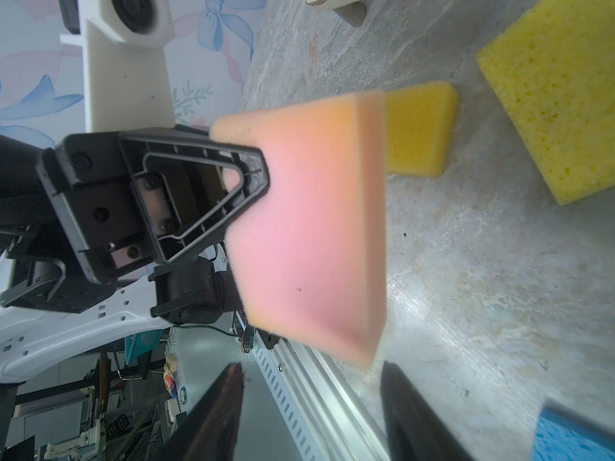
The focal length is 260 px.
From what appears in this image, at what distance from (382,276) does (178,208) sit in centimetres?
10.4

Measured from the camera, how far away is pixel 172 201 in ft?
0.433

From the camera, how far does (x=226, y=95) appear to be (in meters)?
0.566

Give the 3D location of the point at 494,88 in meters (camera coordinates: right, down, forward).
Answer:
(0.137, -0.098, 0.187)

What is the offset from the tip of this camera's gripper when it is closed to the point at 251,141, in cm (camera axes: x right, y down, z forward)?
(-2.2, -8.2, 0.4)

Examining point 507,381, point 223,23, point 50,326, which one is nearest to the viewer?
point 507,381

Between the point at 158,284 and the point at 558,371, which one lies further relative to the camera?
the point at 158,284

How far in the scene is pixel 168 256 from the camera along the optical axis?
0.129 metres

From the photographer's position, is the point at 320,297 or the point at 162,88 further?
the point at 162,88

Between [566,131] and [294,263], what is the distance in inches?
7.34

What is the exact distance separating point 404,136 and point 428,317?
15.2cm

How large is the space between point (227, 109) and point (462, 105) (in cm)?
50.3

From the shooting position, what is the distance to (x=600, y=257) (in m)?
0.154

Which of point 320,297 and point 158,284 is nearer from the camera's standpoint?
point 320,297

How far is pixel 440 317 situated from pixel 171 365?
0.810m

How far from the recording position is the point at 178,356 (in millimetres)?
752

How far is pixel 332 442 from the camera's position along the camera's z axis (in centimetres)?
30.3

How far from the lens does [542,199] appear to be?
17.5cm

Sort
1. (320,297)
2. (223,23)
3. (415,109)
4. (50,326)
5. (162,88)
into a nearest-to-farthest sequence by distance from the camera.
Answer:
1. (320,297)
2. (162,88)
3. (415,109)
4. (50,326)
5. (223,23)

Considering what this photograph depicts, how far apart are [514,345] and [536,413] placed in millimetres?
40

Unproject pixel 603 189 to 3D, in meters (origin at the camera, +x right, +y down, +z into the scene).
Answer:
(0.171, -0.022, 0.147)

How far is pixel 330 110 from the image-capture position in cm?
8.1

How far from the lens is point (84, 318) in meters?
0.326

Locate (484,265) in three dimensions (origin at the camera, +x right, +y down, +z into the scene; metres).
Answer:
(0.137, 0.025, 0.199)

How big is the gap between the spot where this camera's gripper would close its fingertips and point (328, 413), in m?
0.269

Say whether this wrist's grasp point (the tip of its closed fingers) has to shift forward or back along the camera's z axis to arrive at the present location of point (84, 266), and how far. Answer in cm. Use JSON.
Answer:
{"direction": "forward", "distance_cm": 3.0}

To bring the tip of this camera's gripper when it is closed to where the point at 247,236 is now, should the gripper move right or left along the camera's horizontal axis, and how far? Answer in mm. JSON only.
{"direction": "left", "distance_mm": 27}
